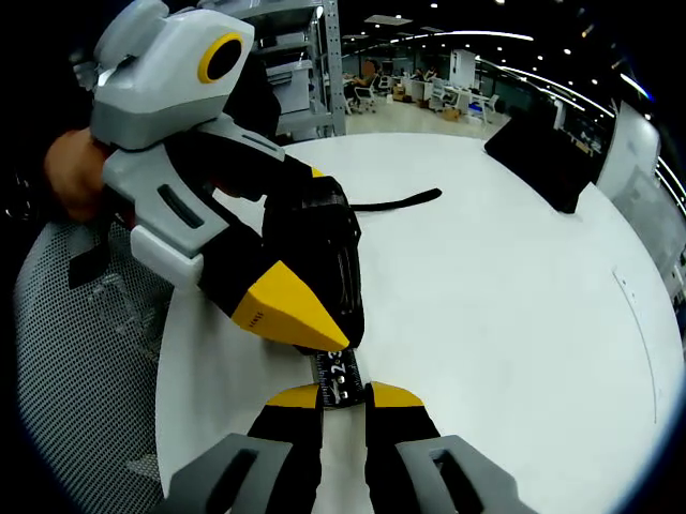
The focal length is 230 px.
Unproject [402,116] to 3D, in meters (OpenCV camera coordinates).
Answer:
(0.897, -2.449, 2.890)

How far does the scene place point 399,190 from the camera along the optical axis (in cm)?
26.1

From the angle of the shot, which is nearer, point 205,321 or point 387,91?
point 205,321

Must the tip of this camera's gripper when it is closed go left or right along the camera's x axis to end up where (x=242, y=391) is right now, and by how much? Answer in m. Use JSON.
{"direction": "left", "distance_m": 0.074}

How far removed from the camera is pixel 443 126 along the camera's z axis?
2558mm

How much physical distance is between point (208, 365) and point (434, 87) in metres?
4.712

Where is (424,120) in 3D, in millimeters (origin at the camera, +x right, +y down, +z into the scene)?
(1207, -2296, 2740)

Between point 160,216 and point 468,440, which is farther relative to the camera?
point 468,440

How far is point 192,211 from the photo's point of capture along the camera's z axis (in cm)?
7.3

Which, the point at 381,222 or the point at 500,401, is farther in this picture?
the point at 381,222

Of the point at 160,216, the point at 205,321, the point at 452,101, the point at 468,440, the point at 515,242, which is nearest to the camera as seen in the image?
the point at 160,216

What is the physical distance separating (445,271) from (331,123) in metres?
0.889

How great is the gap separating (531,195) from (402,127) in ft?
9.408

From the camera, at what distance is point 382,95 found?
3.550 meters

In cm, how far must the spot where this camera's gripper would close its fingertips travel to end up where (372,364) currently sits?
1.9

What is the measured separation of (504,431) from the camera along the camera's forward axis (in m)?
0.094

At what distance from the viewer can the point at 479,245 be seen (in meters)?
0.194

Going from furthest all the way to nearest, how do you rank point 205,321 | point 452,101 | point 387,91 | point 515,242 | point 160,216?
point 387,91
point 452,101
point 515,242
point 205,321
point 160,216

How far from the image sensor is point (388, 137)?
0.393 metres

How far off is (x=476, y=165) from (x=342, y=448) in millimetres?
415

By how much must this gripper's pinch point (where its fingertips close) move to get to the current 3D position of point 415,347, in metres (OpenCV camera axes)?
(0.043, -0.010, 0.017)

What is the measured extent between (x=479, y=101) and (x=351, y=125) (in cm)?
274.5

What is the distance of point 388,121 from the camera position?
8.800ft

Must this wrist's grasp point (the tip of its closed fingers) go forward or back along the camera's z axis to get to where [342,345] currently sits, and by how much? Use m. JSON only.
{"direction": "back", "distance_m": 0.028}

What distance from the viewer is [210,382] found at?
13.0 cm

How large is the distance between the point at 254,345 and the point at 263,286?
0.092 m

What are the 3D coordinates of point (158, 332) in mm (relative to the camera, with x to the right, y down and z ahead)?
(-192, 63, 168)
